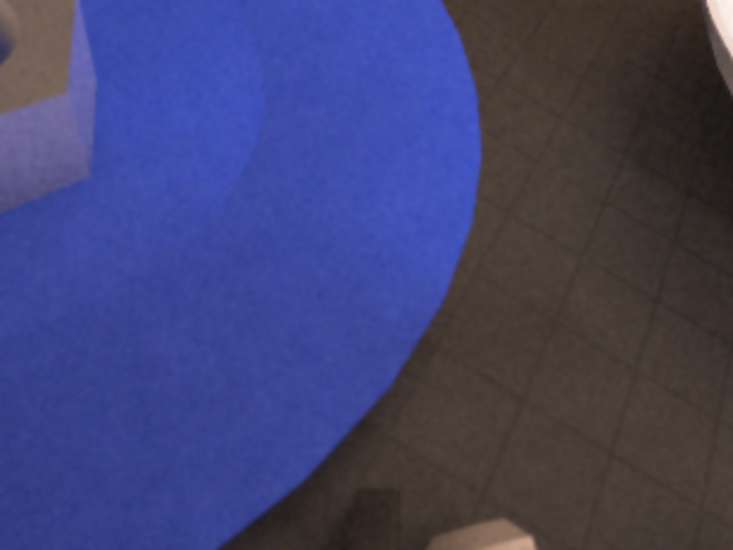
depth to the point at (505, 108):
5.7 in
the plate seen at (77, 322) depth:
3.9 in
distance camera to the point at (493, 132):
5.6 in
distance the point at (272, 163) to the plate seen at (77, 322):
1.6 in
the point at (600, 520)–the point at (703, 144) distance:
4.1 in
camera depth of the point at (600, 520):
4.1 in
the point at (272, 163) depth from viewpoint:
4.6 in
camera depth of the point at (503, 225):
5.1 in
